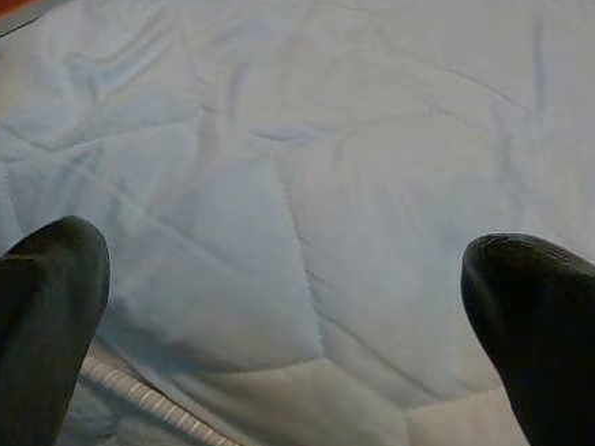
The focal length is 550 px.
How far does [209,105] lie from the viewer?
0.24 metres

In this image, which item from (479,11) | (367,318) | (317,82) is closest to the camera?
(367,318)

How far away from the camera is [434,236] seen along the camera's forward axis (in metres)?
0.23

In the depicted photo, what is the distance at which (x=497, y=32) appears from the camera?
322 mm

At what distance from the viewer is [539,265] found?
8.5 cm

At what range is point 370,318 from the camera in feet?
0.72

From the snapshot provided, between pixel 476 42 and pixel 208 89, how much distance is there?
157 millimetres

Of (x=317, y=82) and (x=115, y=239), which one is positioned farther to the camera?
(x=317, y=82)

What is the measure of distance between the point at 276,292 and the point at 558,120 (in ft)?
0.55

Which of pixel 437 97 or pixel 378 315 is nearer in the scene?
pixel 378 315

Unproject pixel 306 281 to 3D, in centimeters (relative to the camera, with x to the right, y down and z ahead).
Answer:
(0.3, 2.3, 22.0)

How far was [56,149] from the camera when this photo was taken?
0.742ft

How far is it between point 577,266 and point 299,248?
14.4 cm

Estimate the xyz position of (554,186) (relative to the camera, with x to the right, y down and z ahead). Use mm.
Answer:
(112, -16, 252)

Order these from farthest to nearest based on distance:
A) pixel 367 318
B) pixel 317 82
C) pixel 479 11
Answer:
1. pixel 479 11
2. pixel 317 82
3. pixel 367 318

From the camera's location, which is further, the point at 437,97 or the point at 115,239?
the point at 437,97

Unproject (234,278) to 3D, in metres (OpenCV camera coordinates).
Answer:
(-0.026, 0.022, 0.221)

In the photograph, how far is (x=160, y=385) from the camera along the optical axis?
0.830ft

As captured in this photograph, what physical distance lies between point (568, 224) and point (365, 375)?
0.356 feet

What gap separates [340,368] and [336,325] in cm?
1.7

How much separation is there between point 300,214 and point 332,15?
134mm

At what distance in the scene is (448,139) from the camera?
25.7 centimetres

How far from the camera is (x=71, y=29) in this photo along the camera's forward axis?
0.26 meters
